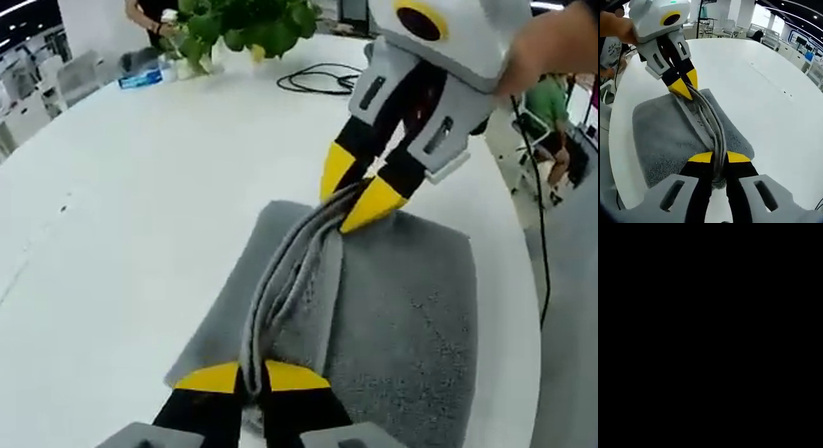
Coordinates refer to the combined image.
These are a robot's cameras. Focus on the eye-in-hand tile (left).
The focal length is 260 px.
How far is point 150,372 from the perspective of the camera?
0.14 m

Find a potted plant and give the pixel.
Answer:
[248,11]

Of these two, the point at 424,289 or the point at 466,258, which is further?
the point at 466,258

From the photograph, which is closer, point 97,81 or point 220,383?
point 220,383

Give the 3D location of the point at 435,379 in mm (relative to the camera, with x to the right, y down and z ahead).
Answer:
(81, 84, 116)

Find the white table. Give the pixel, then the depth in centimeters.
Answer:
(97, 214), 24.3 centimeters

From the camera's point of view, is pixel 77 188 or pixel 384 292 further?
pixel 77 188

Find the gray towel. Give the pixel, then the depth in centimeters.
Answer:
(396, 315), 14.5 centimeters

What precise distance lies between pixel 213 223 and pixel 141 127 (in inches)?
12.19

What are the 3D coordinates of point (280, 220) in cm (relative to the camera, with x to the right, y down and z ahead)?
(-1.4, -0.3, 20.9)

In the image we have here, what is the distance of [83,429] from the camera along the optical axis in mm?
95

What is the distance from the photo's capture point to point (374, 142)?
0.549 feet

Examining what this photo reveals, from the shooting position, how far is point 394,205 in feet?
0.51

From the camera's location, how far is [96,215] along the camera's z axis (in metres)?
0.24

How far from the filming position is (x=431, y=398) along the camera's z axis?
10.8 cm

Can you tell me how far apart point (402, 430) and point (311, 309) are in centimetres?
8.7

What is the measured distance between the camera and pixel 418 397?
0.360 ft

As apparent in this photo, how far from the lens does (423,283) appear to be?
0.16 metres

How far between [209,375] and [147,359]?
0.335 ft

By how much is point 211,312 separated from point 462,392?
16.6 centimetres
